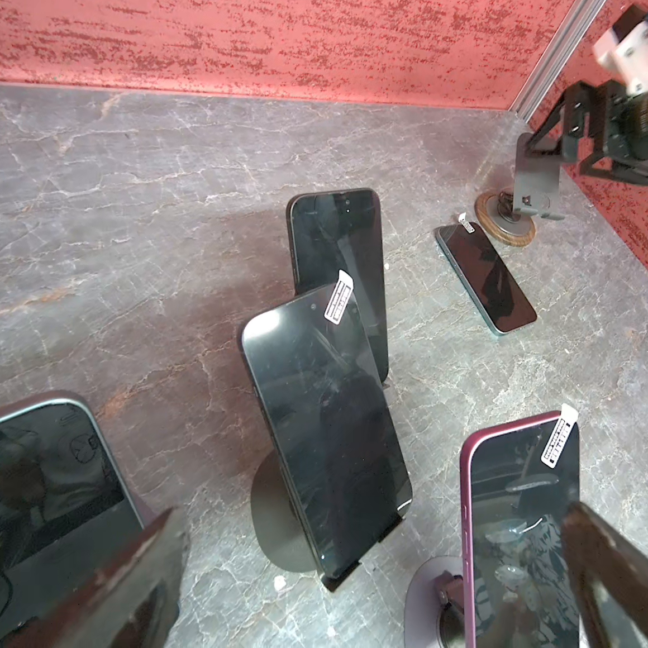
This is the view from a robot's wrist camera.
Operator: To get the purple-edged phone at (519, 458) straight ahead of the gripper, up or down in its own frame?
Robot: Down
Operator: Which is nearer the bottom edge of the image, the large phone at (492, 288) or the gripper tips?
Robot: The gripper tips
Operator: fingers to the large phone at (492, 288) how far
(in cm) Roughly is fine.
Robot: Approximately 39 cm
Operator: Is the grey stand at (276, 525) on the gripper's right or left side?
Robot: Left
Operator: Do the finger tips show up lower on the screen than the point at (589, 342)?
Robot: Yes
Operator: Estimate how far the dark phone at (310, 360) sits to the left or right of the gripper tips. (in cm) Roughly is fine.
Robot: Left 3 cm
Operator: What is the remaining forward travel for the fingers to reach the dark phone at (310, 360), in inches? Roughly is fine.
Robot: Approximately 4 in
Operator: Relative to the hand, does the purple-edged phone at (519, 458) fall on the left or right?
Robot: Right
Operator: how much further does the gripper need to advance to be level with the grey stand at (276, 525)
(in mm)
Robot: Approximately 111 mm
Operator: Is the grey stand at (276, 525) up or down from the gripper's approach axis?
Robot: Down
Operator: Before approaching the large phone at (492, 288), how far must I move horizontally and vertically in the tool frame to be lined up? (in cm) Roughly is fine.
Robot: Right 14 cm and down 9 cm
